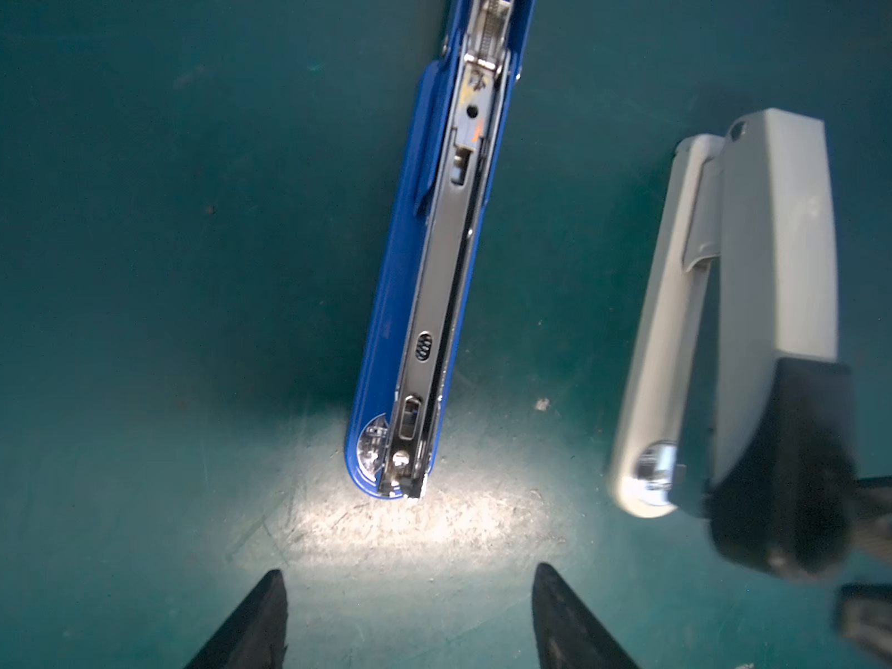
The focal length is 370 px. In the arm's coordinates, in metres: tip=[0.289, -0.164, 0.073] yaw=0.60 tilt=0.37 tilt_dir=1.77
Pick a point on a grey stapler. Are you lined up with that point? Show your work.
Grey stapler: pixel (747, 277)
Where the gripper would land: (389, 498)
Gap right in the image ≈ 0.125 m
Gap up in the image ≈ 0.071 m
Image right, in the arm's axes = (cos(yaw), sin(yaw)) = (cos(0.60), sin(0.60)) = (0.825, 0.565)
Image up, in the arm's axes = (-sin(yaw), cos(yaw)) = (-0.565, 0.825)
Move = gap right × image right + gap up × image up = 0.125 × (0.825, 0.565) + 0.071 × (-0.565, 0.825) = (0.063, 0.129) m
Target = tip + move = (0.289, -0.164) + (0.063, 0.129) = (0.352, -0.035) m
Distance to move = √(0.063² + 0.129²) = 0.144 m
Lined up (within 0.02 m)? 0.144 ≥ 0.02, so no
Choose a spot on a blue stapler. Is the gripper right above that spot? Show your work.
Blue stapler: pixel (417, 301)
Where the gripper would land: (389, 498)
Gap right in the image ≈ 0.009 m
Gap up in the image ≈ 0.063 m
Image right, in the arm's axes = (cos(yaw), sin(yaw)) = (cos(0.60), sin(0.60)) = (0.825, 0.565)
Image up, in the arm's axes = (-sin(yaw), cos(yaw)) = (-0.565, 0.825)
Move = gap right × image right + gap up × image up = 0.009 × (0.825, 0.565) + 0.063 × (-0.565, 0.825) = (-0.028, 0.057) m
Target = tip + move = (0.289, -0.164) + (-0.028, 0.057) = (0.261, -0.107) m
Distance to move = √((-0.028)² + 0.057²) = 0.064 m
Lined up (within 0.02 m)? 0.064 ≥ 0.02, so no
